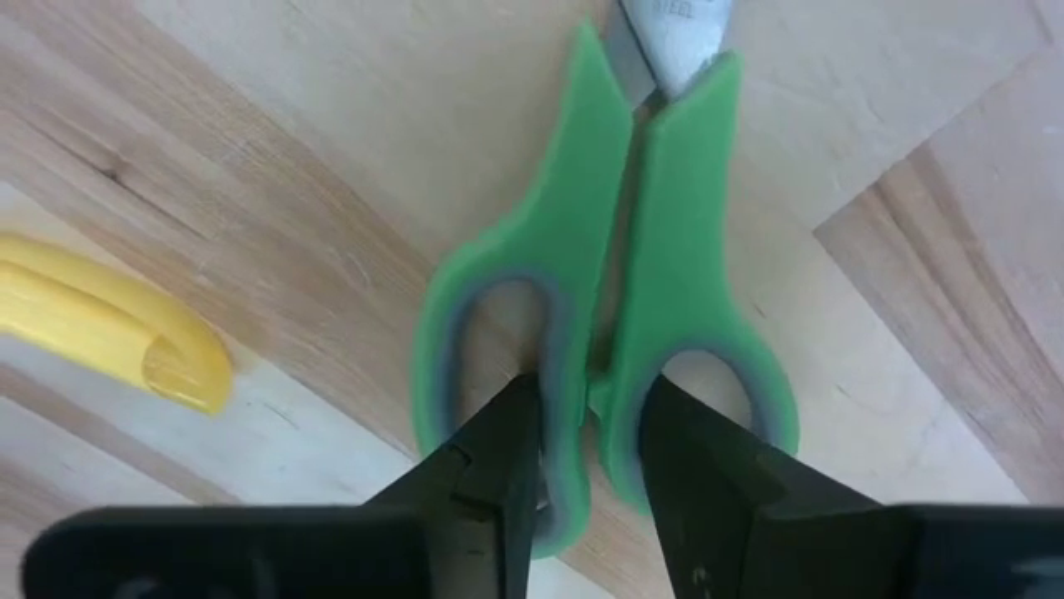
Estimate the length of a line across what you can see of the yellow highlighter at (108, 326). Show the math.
Actual size: about 1.6 cm
Edge pixels: (92, 368), (129, 276)
Size in the image = sqrt((129 - 92)^2 + (368 - 276)^2) = 99 px
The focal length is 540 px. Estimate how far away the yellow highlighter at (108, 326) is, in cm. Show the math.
Distance = focal length * actual size / size in the image = 540 * 1.6 / 99 = 8.7 cm
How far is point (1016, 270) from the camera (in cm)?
10.1
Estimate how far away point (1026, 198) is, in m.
0.10
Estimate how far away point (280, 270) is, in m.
0.09
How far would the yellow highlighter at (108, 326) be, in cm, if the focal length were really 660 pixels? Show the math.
Distance = focal length * actual size / size in the image = 660 * 1.6 / 99 = 10.7 cm
